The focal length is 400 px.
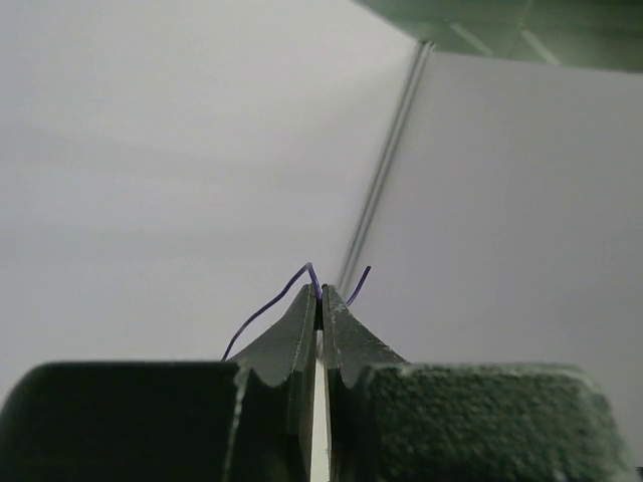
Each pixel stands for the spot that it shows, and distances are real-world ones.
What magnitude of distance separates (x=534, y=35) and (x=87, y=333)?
341.6cm

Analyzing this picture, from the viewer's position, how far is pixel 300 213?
966 millimetres

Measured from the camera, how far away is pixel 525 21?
9.298ft

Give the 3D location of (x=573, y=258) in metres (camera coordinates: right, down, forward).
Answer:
(0.489, 0.022, 0.767)

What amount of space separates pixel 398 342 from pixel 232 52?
2.620ft

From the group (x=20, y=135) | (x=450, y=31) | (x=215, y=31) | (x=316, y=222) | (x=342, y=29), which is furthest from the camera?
(x=450, y=31)

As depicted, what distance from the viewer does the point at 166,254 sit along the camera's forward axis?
779mm

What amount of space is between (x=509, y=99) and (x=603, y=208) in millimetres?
300

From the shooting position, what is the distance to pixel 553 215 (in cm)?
79.0

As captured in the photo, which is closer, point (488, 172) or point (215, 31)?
point (215, 31)

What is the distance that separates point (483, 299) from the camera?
898 millimetres

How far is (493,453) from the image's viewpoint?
0.029 metres

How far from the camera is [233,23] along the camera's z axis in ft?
2.176

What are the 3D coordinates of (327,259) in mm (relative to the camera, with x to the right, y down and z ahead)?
(7, 34, 1112)

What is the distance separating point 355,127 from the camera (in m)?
0.956

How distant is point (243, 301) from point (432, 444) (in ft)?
3.199

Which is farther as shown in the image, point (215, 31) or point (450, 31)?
point (450, 31)
